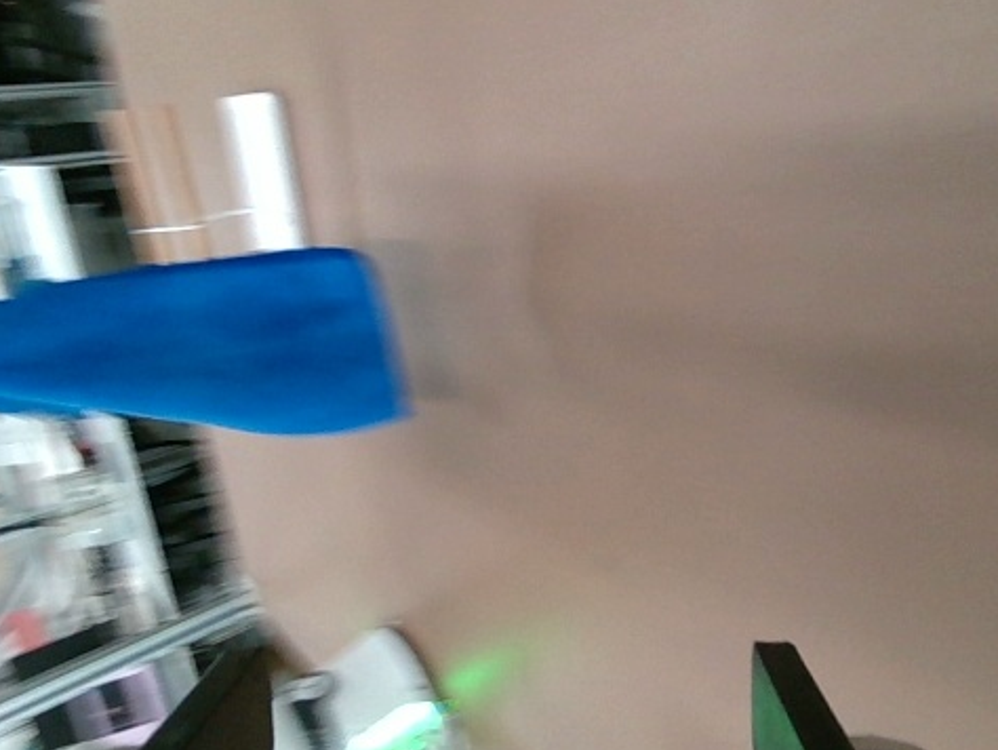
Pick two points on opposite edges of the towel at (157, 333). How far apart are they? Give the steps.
True size ~ 11.3 cm
Endpoints: (150, 266), (167, 419)
Size in the image = sqrt((167 - 150)**2 + (419 - 266)**2) = 154 px
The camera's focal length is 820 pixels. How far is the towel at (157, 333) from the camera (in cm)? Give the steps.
Distance = focal length * true size / size in the image = 820 * 11.3 / 154 = 60.2 cm
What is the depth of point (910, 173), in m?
0.36
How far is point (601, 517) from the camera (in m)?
0.60
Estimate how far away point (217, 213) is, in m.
1.06
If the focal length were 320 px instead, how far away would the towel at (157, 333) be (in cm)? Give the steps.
Distance = focal length * true size / size in the image = 320 * 11.3 / 154 = 23.5 cm
